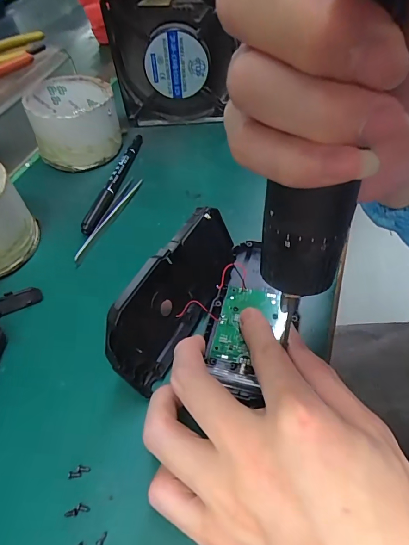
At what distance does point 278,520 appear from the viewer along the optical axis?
142 millimetres

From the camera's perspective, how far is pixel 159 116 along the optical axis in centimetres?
39.6

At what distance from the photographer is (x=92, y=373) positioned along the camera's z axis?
0.228m

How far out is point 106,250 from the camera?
0.289 m

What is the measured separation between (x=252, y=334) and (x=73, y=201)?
8.65 inches

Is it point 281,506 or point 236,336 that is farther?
point 236,336

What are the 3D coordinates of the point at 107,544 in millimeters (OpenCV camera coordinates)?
(-47, 132, 176)

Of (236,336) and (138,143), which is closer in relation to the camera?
(236,336)

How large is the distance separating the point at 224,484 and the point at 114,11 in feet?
1.207

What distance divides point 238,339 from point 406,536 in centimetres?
12.1

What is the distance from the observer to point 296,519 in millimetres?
139

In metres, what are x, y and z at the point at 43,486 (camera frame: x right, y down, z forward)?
(-0.085, 0.113, 0.190)

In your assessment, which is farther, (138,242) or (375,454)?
(138,242)

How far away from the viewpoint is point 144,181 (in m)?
0.340

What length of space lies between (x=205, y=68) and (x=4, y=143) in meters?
0.268

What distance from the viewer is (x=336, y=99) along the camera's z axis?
100 mm

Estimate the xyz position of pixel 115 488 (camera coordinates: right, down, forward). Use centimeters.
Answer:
(-4.7, 11.4, 19.0)

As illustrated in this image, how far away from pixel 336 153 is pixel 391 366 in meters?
0.321

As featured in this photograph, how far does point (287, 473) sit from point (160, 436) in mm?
57

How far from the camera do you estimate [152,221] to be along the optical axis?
12.32 inches

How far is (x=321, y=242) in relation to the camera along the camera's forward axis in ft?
0.457

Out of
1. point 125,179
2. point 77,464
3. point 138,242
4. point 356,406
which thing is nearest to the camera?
point 356,406

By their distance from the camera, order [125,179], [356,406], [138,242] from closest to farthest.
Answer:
[356,406]
[138,242]
[125,179]
